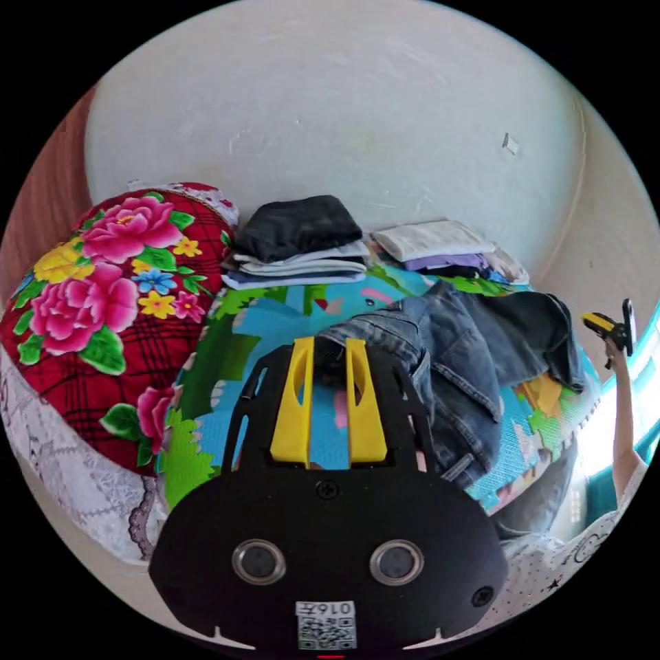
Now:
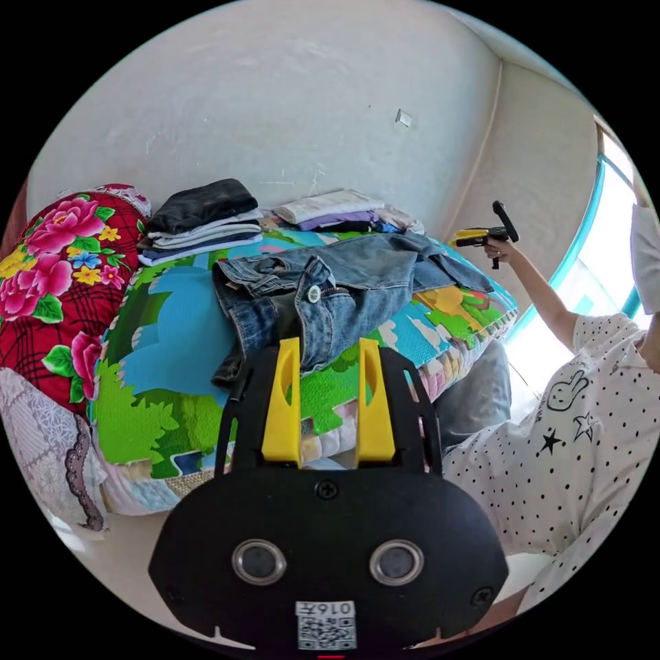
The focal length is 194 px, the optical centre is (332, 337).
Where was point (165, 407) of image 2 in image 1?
hidden
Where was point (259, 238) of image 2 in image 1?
[361, 277]
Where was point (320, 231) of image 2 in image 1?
[425, 273]
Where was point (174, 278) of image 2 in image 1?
[263, 317]
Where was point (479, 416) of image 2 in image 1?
[529, 513]
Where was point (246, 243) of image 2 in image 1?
[347, 281]
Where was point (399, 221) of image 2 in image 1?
[506, 269]
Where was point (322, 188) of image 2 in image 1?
[427, 216]
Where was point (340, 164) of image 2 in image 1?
[448, 191]
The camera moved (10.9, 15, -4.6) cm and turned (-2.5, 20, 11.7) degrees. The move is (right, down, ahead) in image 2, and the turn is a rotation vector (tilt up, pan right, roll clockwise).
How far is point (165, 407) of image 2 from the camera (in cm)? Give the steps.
Same point in image 1: hidden, so can't triangulate
Depth by eye ~ 22.5 cm
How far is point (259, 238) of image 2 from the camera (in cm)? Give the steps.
Same point in image 1: (361, 277)
Lens distortion: too large to triangulate
Depth by eye ~ 63.1 cm
